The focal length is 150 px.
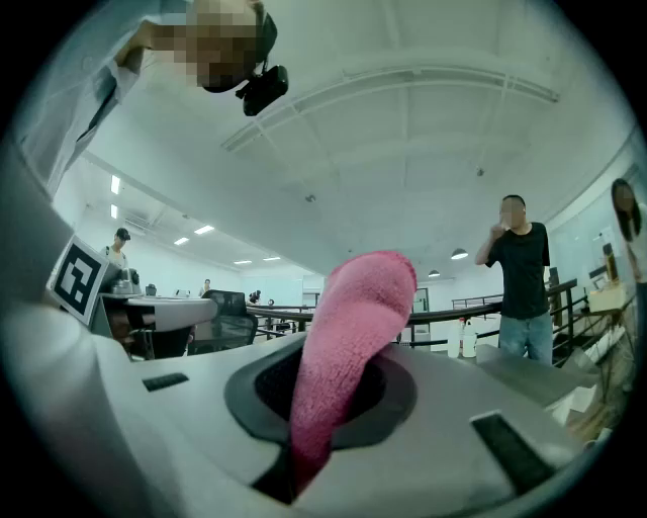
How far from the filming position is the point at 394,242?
541.9 cm

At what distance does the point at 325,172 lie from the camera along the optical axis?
2856 millimetres

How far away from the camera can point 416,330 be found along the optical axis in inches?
282.86

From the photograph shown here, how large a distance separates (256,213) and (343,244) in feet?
12.10

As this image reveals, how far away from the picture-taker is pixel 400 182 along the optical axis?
9.738 feet

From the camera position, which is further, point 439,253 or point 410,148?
point 439,253

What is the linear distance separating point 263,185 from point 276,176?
13.07 inches

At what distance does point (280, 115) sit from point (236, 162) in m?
1.19

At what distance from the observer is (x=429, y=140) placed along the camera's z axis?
1.93 meters

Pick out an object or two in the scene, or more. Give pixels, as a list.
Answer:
- cloth (349, 324)

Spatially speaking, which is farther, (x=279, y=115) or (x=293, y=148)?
(x=293, y=148)

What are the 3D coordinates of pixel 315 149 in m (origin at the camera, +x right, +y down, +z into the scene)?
(-0.145, -1.849, 2.346)

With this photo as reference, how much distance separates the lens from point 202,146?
1690 mm

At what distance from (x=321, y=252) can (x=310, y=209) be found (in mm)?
1625

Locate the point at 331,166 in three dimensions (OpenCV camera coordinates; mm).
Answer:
(132, -1721, 2709)

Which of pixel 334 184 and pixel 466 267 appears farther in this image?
pixel 466 267

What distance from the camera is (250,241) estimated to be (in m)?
2.81

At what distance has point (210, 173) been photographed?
1.94 m
